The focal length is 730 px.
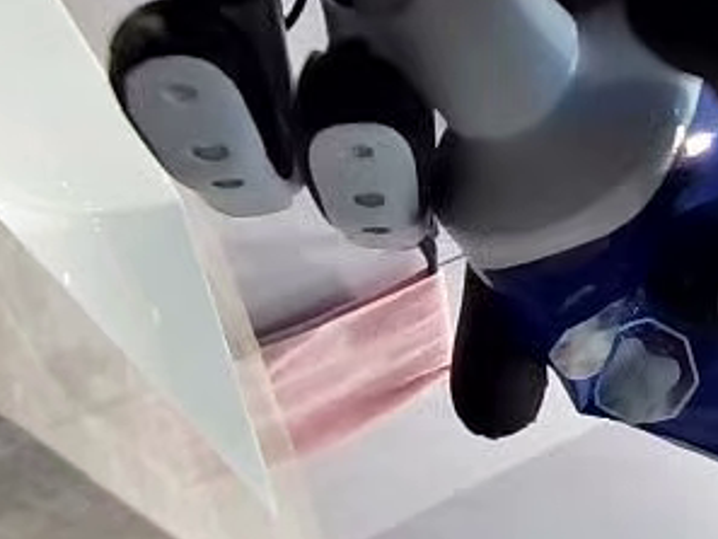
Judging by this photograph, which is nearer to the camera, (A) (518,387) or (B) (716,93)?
(B) (716,93)

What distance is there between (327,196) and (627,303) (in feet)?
0.155

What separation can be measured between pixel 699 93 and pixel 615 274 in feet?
0.093

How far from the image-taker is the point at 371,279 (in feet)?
3.127

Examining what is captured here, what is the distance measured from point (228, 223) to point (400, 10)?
75.7 cm

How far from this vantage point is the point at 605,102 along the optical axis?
0.089m

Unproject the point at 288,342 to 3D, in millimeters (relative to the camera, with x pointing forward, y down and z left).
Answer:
(921, 90, 82)

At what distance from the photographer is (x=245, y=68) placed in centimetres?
9.8

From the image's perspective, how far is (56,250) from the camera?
55.1 centimetres

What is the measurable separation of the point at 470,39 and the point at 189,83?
0.038 metres

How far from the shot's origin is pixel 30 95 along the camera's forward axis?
50.8cm

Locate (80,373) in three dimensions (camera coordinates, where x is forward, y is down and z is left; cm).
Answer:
(23.6, 3.1, 8.2)

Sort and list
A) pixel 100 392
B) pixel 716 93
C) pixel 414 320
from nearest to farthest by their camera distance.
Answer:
1. pixel 716 93
2. pixel 100 392
3. pixel 414 320

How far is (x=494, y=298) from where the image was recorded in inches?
4.45

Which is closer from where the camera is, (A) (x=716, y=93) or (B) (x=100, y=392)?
(A) (x=716, y=93)

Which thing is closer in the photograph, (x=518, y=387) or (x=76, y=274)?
(x=518, y=387)

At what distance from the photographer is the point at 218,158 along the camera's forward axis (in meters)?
0.109

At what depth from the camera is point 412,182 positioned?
103 millimetres

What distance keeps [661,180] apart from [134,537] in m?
0.216

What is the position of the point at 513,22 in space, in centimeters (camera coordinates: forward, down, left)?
(8.2, -2.9, -1.8)

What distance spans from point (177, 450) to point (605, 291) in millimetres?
237

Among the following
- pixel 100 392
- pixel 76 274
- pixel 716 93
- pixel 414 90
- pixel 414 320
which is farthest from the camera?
pixel 414 320

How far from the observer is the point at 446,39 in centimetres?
8.3
